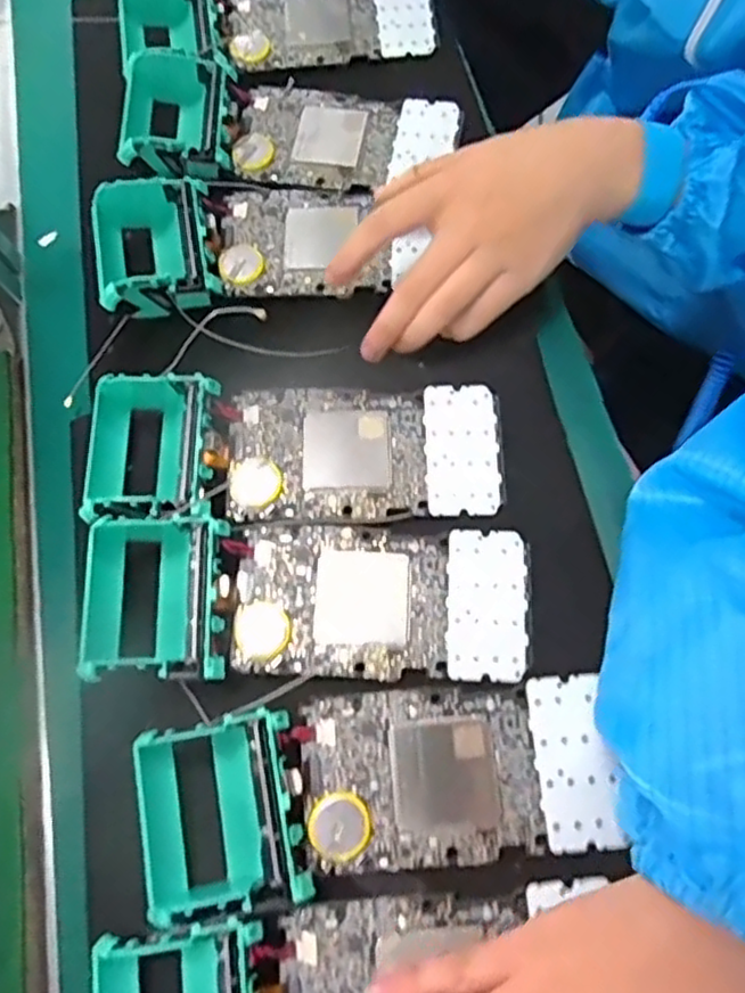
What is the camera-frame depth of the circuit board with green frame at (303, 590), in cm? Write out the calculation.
Edges: (85, 599), (527, 599)
Real size across the line of sight ≈ 19.6 cm
Size in the image = 527 − 85 = 442 px
Focal length ≈ 760 px
Depth = focal length × real size ÷ size in the image = 760 × 19.6 ÷ 442 = 33.7 cm
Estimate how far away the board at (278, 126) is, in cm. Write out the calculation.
Edges: (126, 85), (441, 152)
Real size across the line of sight ≈ 18.7 cm
Size in the image = √((441 − 126)² + (152 − 85)²) = 322 px
Depth = focal length × real size ÷ size in the image = 760 × 18.7 ÷ 322 = 44.1 cm
